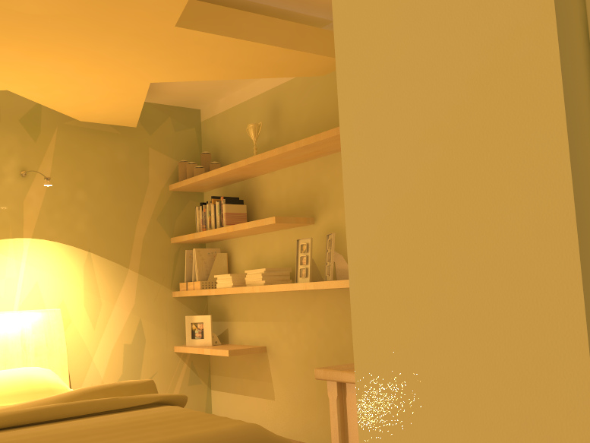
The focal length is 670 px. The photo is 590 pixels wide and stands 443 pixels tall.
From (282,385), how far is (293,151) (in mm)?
1542

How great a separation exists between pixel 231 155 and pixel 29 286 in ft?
5.48

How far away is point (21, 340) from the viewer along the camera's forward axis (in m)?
4.14

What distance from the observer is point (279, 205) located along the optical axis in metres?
4.44

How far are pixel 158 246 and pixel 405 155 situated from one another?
167 inches

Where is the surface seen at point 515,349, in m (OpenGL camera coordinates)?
(0.24, -0.14, -0.74)

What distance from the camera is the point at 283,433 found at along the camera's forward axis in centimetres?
435

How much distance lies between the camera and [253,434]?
2532 mm

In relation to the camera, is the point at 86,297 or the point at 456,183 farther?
the point at 86,297

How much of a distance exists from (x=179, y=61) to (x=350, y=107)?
8.92ft

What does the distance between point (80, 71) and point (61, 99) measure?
54cm

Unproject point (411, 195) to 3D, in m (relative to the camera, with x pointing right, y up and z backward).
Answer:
(0.15, 0.03, -0.86)

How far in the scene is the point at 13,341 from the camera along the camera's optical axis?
4.10 m

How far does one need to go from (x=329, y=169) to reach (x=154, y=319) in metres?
1.79

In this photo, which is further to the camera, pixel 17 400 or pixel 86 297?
pixel 86 297

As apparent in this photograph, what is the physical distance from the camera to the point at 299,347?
13.9 ft

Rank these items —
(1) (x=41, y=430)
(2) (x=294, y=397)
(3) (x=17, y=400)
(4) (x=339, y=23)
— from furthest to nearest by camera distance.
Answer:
(2) (x=294, y=397) > (3) (x=17, y=400) > (1) (x=41, y=430) > (4) (x=339, y=23)

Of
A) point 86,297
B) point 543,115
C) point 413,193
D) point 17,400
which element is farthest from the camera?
point 86,297

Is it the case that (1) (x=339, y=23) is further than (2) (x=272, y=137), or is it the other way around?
(2) (x=272, y=137)

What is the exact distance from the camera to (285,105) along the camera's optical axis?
174 inches

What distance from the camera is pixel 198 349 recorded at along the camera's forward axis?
183 inches

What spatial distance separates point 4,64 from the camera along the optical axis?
338 centimetres

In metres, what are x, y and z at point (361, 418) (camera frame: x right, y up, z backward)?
(0.09, -0.27, -0.92)
